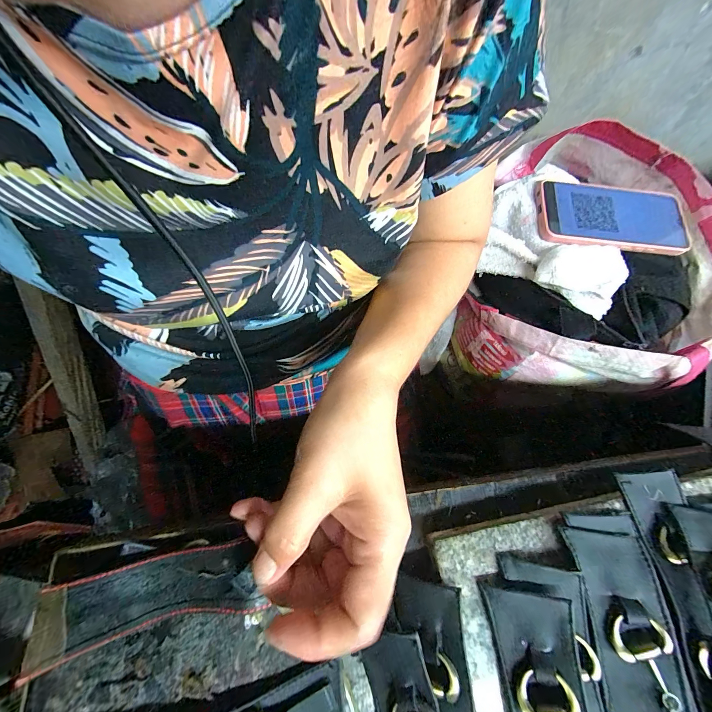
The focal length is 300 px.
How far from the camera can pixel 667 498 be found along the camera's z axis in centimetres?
18.4

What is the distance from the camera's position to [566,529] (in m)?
0.174

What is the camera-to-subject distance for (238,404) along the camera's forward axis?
0.977 feet

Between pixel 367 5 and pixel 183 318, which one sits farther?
pixel 183 318

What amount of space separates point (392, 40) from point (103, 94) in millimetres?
133

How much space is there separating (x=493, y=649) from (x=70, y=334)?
772 millimetres

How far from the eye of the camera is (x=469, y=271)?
0.922ft

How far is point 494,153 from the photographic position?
0.198 metres

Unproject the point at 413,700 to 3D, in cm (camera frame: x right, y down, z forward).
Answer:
(2.8, 17.1, 15.0)

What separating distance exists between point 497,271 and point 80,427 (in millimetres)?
829

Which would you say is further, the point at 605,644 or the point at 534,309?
the point at 534,309

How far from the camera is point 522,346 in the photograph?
34.0 cm

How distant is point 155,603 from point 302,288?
0.204 m

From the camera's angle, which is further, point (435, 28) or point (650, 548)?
point (650, 548)

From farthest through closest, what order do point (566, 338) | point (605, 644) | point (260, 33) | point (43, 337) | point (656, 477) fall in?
point (43, 337) > point (566, 338) > point (656, 477) > point (605, 644) > point (260, 33)

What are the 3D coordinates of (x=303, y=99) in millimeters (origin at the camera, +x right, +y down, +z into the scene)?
(-26, -126, 149)

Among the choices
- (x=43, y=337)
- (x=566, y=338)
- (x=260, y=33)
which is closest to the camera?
(x=260, y=33)

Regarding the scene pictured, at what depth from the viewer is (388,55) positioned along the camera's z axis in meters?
0.144

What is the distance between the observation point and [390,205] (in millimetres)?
188

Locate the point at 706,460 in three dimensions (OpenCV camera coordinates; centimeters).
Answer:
(25.7, 7.7, 22.2)

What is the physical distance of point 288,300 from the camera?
22.3 cm

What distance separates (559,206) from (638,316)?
14.5 centimetres

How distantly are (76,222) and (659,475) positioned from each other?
0.371 m
